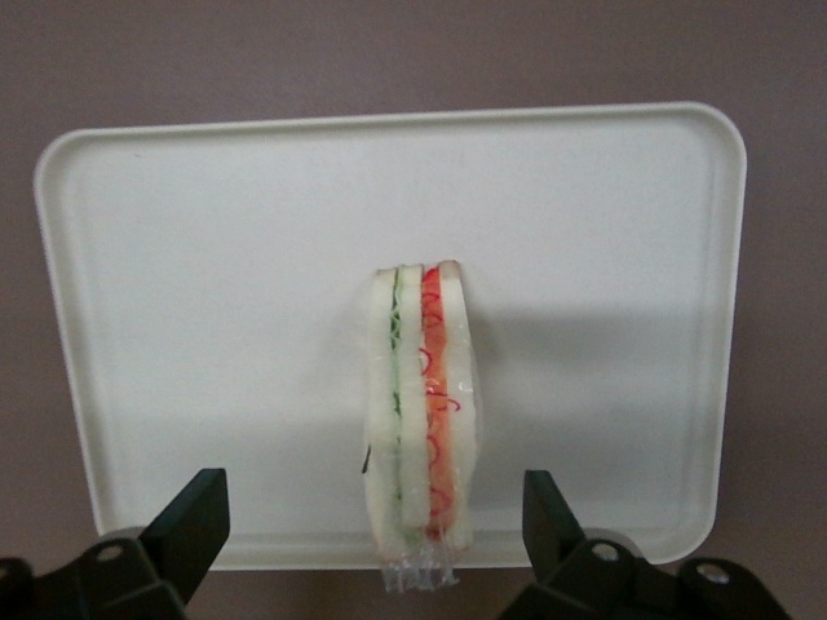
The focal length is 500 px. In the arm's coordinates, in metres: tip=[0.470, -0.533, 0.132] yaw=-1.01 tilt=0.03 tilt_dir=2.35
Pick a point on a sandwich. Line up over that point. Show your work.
Sandwich: at (421, 426)
Spot straight below the gripper: (393, 412)
Offset right in the picture ≈ 0.013 m
Offset up in the picture ≈ -0.006 m
Picture right, in the arm's axes = (cos(yaw), sin(yaw)) = (cos(-1.01), sin(-1.01)) = (0.532, -0.847)
Picture up, in the arm's axes = (-sin(yaw), cos(yaw)) = (0.847, 0.532)
Move = offset right · picture right + offset up · picture up = 0.013 · (0.532, -0.847) + (-0.006) · (0.847, 0.532) = (0.002, -0.014) m
Goal = tip + move = (0.470, -0.533) + (0.002, -0.014) = (0.472, -0.547) m
Distance to move = √(0.002² + (-0.014)²) = 0.014 m
Lined up already (within 0.02 m)? 0.014 < 0.02, so yes
